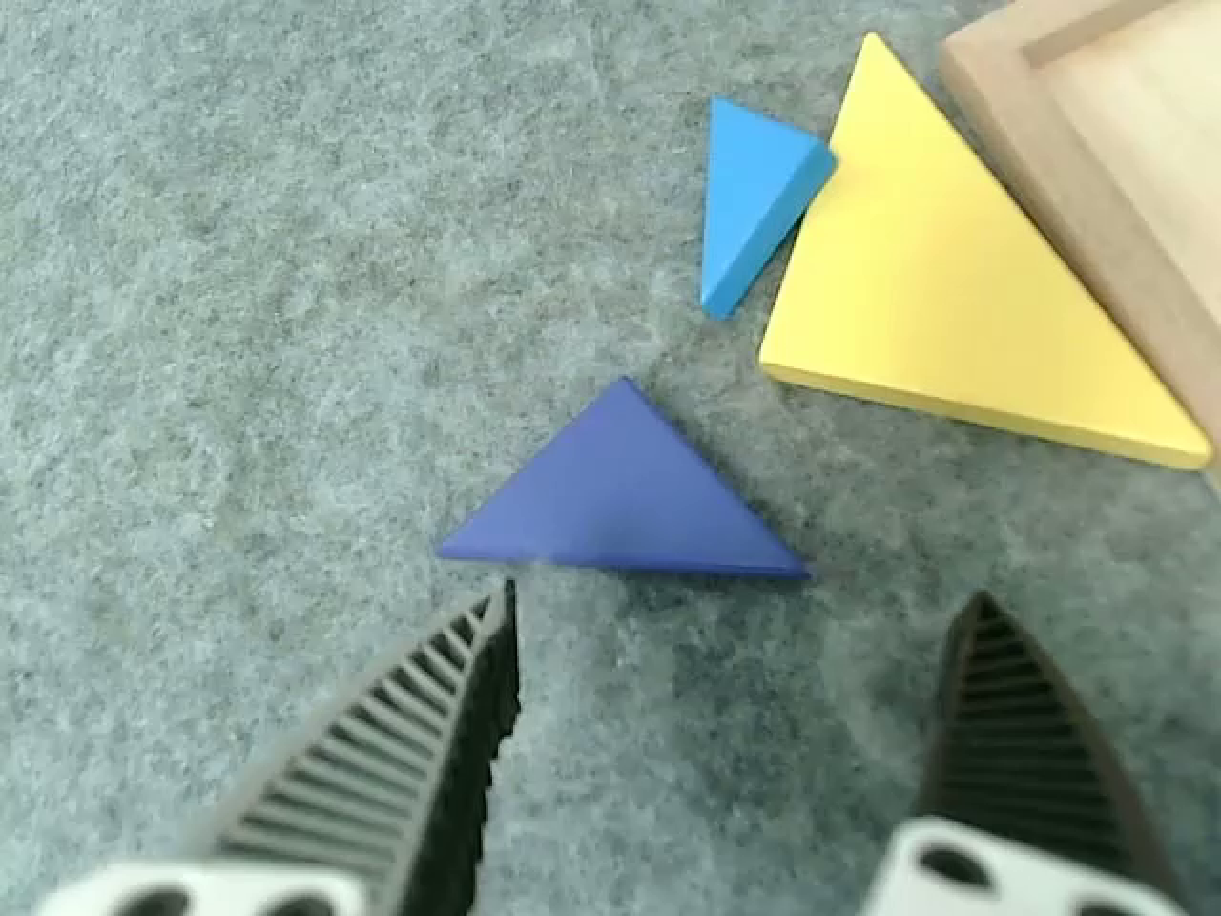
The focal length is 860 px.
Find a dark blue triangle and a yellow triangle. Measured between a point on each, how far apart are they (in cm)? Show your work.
Dark blue triangle: pixel (617, 495), depth ≈ 14.8 cm
Yellow triangle: pixel (926, 300), depth ≈ 14.6 cm
Difference across the image ≈ 6.2 cm
Depth difference = 14.8 − 14.6 = 0.2 cm
Distance = √(difference across the image² + depth difference²) = √(6.2² + 0.2²) = 6.2 cm
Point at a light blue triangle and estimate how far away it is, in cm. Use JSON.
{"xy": [769, 166], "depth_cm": 15.7}
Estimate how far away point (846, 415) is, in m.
0.151
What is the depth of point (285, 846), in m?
0.081
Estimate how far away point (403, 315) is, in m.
0.186
